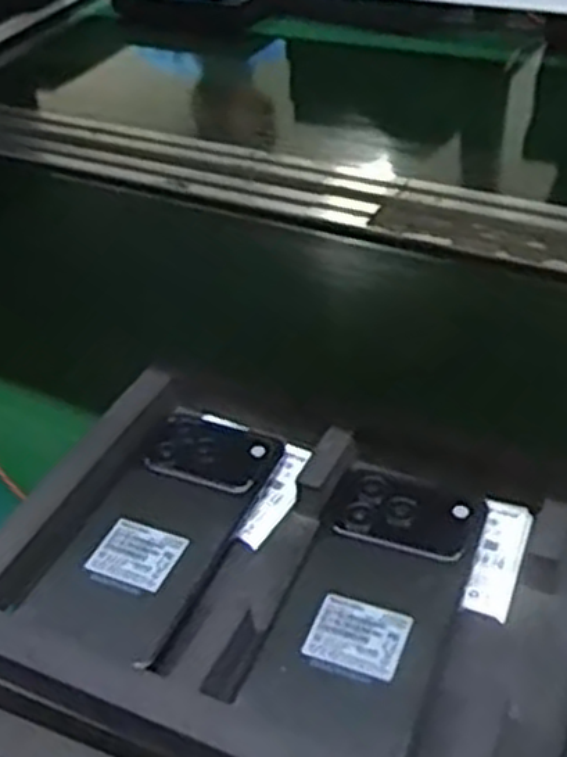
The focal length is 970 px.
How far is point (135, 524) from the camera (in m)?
0.48
